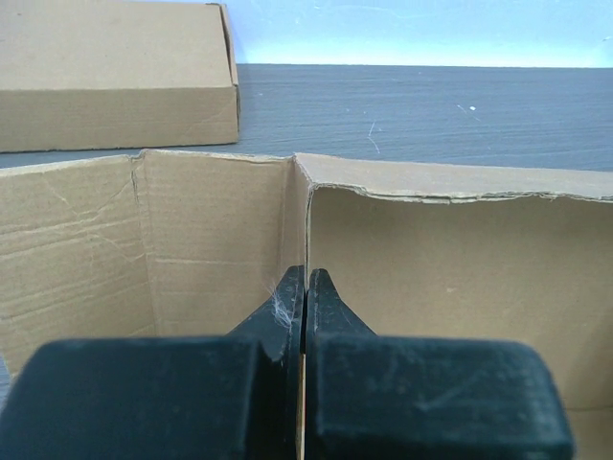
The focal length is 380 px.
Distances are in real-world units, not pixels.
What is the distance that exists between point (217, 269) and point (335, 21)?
0.45 metres

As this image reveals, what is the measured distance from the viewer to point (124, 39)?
38.9 centimetres

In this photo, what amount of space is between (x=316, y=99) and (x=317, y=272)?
0.38 meters

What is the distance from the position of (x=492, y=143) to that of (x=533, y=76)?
0.711ft

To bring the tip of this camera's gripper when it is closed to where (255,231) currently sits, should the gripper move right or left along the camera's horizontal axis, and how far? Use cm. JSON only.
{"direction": "left", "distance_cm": 2.3}

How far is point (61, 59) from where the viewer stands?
0.35m

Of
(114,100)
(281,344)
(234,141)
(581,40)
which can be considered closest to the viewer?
(281,344)

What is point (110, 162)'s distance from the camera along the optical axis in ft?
0.52

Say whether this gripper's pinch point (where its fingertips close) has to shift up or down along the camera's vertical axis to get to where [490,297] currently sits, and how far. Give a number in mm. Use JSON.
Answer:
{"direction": "down", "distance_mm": 21}

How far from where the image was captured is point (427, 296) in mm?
209

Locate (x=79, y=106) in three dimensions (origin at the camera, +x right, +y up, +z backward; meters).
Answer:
(-0.209, 0.115, -0.342)

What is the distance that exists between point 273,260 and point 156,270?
0.06m

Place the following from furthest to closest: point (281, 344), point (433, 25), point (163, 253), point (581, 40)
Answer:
1. point (581, 40)
2. point (433, 25)
3. point (163, 253)
4. point (281, 344)

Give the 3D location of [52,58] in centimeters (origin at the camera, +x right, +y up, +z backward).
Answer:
(-24.3, 16.5, -35.4)

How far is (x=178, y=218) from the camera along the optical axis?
7.01 inches

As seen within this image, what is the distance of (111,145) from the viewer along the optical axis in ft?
1.22

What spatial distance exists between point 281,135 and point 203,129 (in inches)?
3.36

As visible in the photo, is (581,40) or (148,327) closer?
(148,327)

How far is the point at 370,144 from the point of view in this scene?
1.409 feet

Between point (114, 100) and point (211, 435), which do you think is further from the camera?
point (114, 100)

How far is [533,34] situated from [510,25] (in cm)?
5.2

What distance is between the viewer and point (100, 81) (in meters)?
0.34

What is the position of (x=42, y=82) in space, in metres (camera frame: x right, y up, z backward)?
(-0.236, 0.133, -0.331)

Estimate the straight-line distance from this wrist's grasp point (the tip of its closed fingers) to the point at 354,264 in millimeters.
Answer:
53

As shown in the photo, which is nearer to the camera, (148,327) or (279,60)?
(148,327)

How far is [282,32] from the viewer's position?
1.664 feet

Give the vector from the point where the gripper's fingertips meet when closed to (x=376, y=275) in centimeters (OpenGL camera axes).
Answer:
(3.9, -0.6, -5.0)
